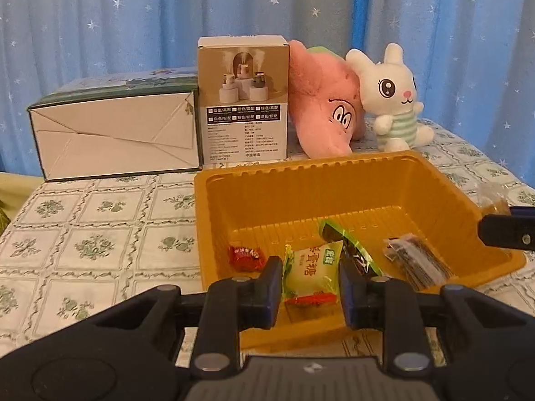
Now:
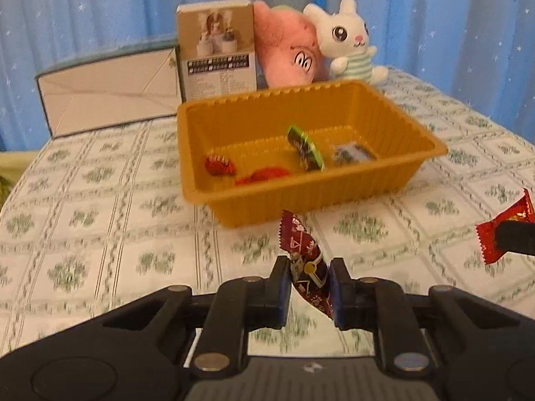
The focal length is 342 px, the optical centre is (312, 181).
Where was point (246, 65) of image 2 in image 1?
[276, 117]
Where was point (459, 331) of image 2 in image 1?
on the gripper
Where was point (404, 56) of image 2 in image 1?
[442, 108]
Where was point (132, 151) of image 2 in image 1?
[136, 217]
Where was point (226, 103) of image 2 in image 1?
[257, 175]
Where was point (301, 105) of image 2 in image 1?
[347, 180]
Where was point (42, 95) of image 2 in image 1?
[35, 131]
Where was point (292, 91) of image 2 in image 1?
[337, 164]
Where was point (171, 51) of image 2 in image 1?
[189, 94]
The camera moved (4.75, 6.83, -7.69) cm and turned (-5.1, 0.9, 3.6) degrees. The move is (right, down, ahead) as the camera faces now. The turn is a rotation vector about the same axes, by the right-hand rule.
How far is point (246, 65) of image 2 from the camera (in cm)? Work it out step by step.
Same point in image 1: (276, 117)
Lens distortion: too large to triangulate
Depth by eye ≈ 57.1 cm
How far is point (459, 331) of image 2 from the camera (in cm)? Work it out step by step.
Same point in image 1: it moves with the camera, so can't triangulate
Depth by eye ≈ 6.8 cm
